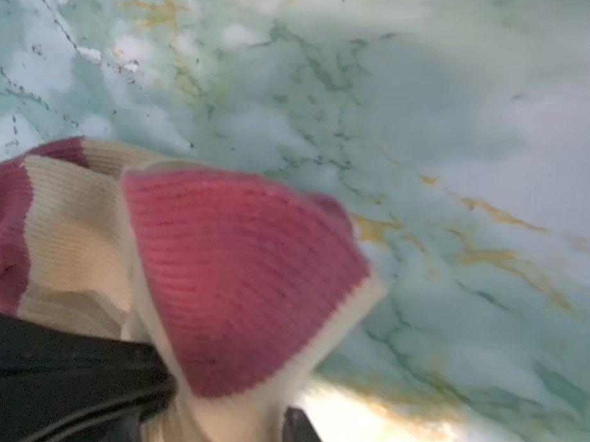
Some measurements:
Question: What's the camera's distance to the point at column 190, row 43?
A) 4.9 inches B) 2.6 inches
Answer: A)

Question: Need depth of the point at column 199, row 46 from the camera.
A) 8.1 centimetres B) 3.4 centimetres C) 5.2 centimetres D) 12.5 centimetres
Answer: D)

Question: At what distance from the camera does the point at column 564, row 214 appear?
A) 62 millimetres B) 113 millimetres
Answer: B)

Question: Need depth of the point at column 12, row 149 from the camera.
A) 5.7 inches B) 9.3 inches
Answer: A)

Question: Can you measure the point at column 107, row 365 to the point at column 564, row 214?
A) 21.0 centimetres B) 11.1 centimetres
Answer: B)

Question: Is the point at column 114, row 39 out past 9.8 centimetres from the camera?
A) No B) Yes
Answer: B)

